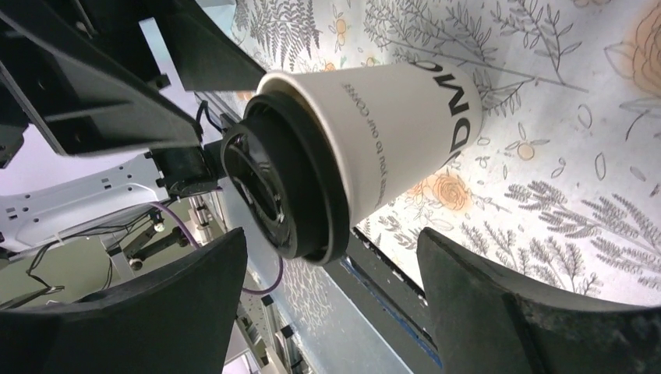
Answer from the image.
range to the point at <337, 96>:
5.5in
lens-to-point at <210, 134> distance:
28.1in
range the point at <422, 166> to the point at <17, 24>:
7.5in
